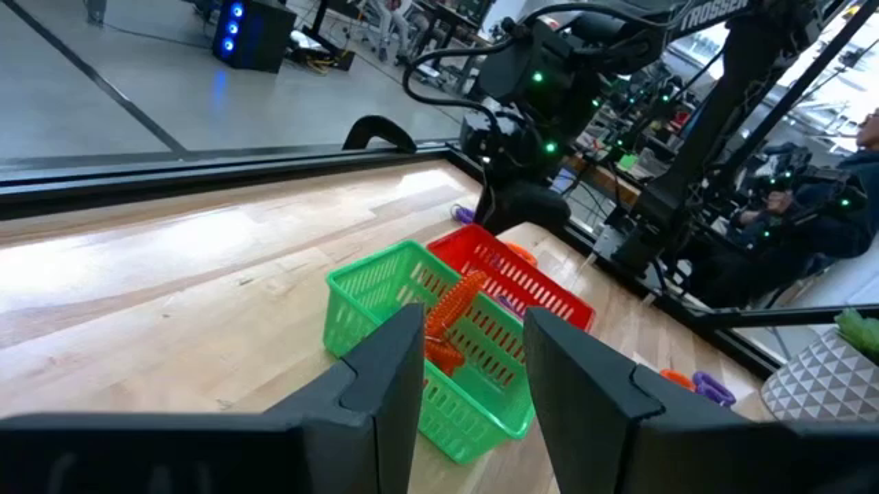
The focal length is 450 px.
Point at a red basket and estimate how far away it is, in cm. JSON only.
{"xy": [469, 249], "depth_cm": 46.3}
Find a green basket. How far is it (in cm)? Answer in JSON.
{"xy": [477, 406], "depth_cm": 24.9}
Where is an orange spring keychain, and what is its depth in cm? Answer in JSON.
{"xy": [441, 351], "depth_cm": 32.2}
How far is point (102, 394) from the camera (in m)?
0.214
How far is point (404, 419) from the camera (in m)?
0.075
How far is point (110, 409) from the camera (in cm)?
21.0
